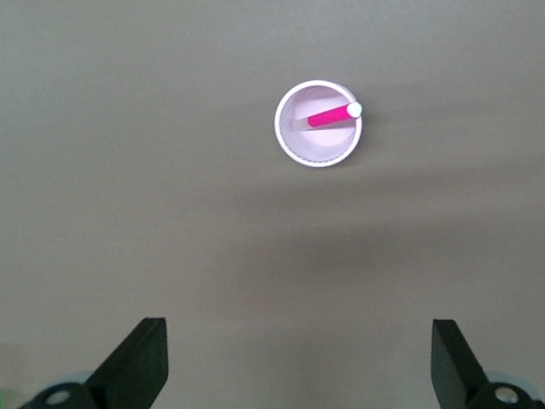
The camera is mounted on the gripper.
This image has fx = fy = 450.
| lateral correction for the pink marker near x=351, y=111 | Right |
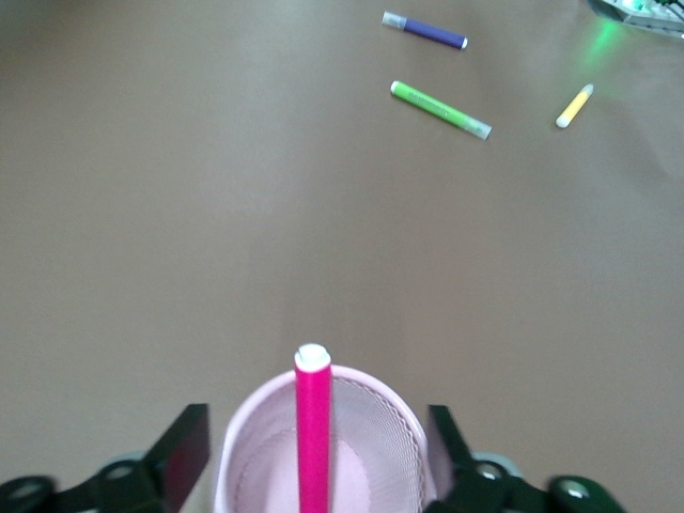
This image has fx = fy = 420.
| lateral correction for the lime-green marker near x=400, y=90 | Right |
